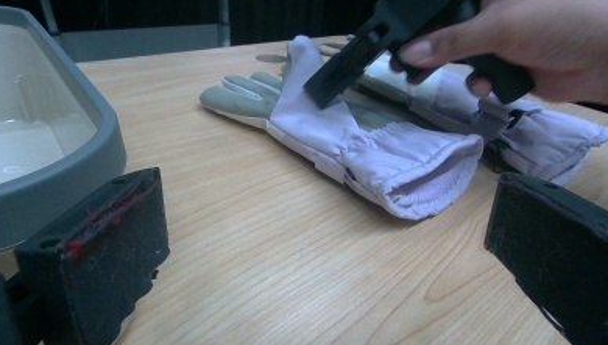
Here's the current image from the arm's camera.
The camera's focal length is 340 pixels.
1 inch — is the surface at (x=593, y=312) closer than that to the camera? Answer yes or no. no
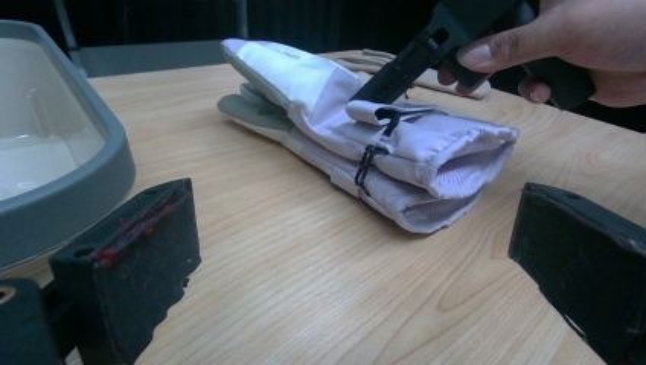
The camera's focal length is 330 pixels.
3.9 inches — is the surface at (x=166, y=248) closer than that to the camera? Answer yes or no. yes
